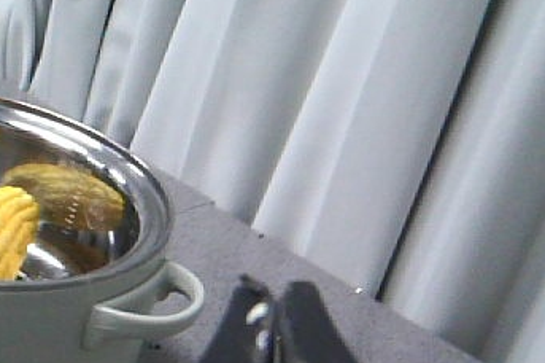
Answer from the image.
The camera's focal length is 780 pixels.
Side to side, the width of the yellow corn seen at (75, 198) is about 0.042 m.
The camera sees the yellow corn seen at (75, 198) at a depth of 0.534 m.
